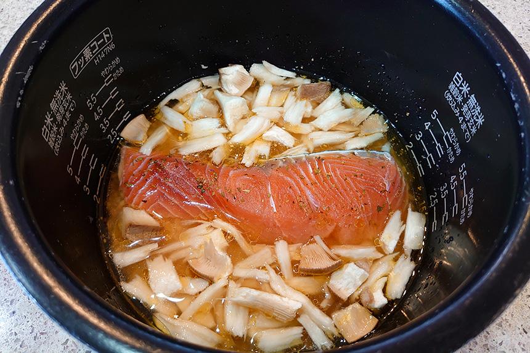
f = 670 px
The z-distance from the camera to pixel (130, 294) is 371 mm.
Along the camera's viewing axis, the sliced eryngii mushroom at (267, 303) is 350 mm out.
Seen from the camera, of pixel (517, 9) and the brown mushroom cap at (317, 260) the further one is pixel (517, 9).
